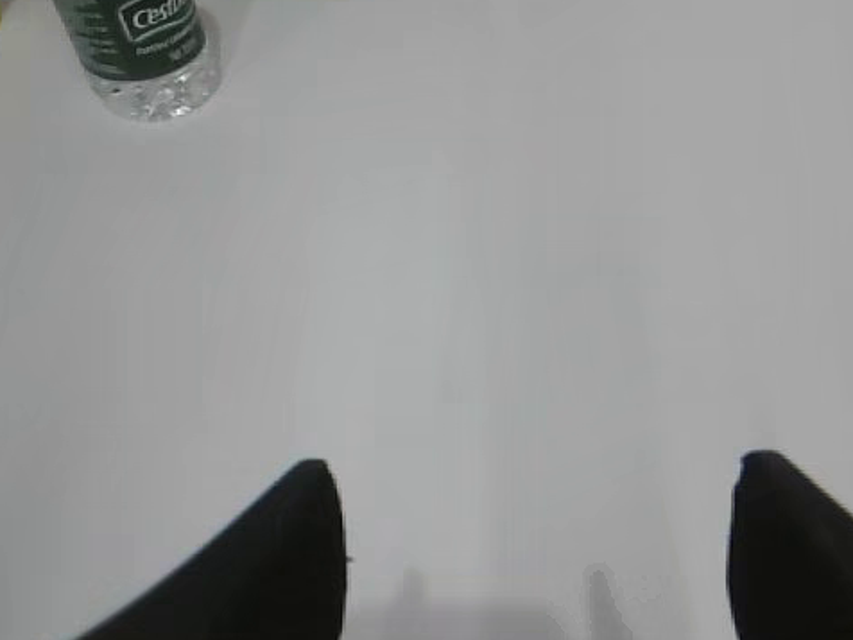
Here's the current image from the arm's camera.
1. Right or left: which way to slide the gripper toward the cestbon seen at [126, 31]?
Left, I think.
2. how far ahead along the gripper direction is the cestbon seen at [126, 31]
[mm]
Close to 302 mm.
